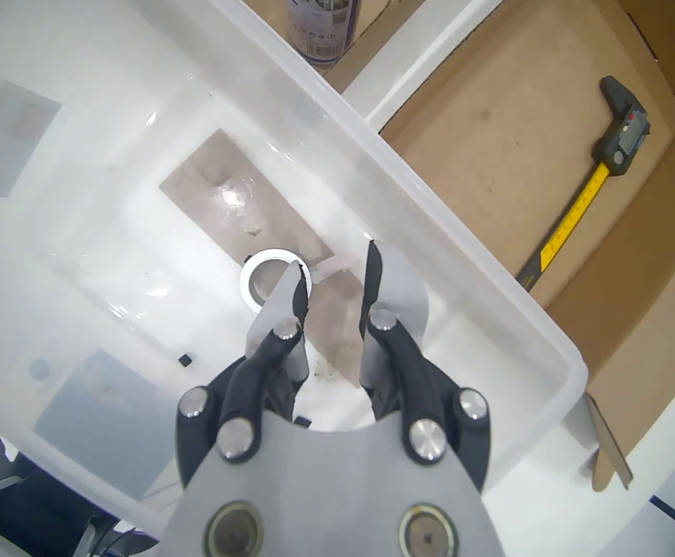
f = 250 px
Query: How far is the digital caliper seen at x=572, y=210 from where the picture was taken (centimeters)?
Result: Approx. 20.2 cm.
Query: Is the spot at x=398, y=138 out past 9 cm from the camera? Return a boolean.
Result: True
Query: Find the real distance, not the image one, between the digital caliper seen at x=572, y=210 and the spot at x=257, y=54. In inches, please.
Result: Approx. 10.0 in.
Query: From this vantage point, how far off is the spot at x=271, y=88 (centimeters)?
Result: Approx. 10.4 cm.
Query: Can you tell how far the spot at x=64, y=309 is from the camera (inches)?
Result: Approx. 6.8 in.
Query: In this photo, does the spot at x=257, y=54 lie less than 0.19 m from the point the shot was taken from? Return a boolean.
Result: True
